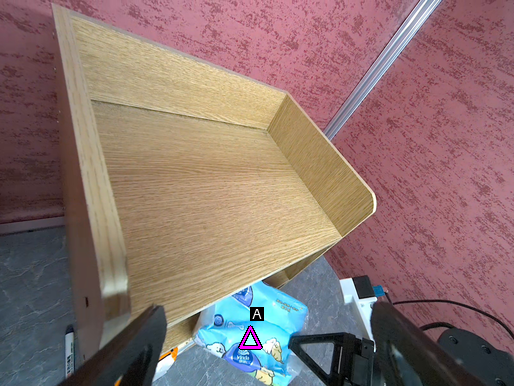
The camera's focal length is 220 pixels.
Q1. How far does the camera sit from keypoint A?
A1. 11 inches

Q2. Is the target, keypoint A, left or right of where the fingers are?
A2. left

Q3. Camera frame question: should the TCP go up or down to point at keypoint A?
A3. down

